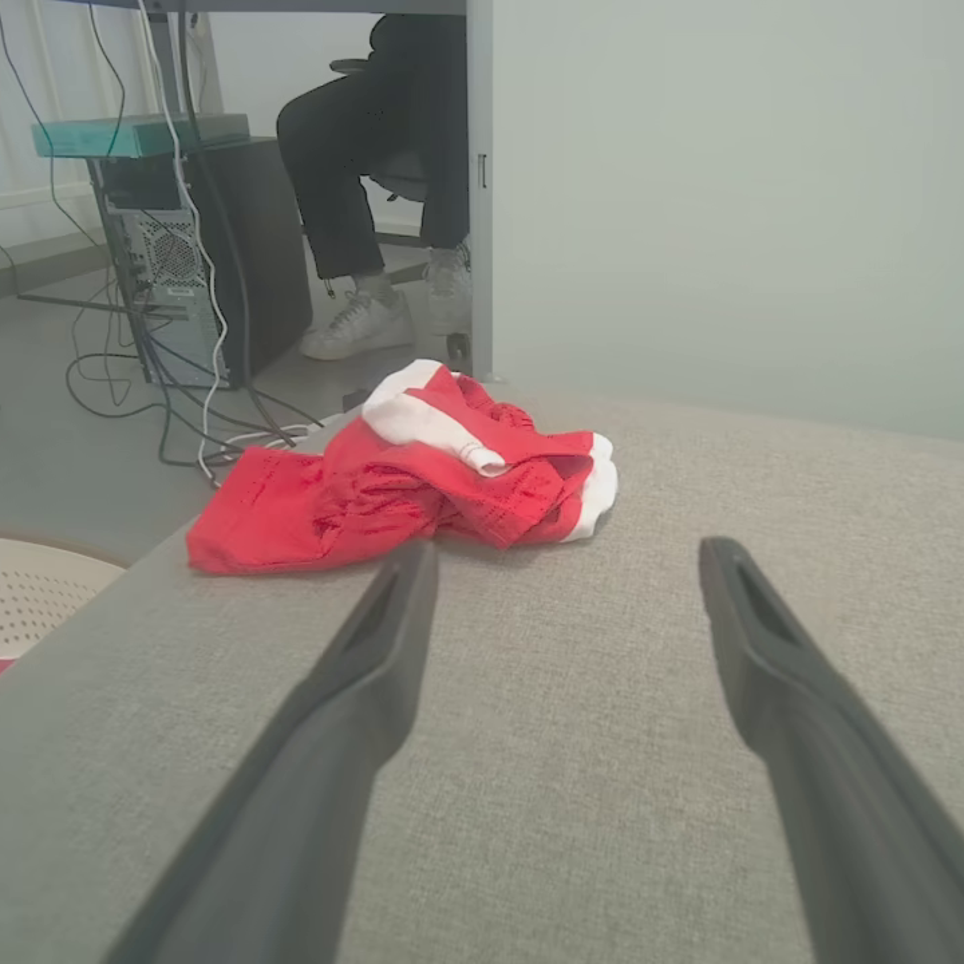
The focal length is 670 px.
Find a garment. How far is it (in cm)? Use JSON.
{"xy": [439, 463], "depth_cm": 30.5}
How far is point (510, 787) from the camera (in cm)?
22.2
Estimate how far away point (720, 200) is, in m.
0.684
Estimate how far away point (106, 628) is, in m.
0.289
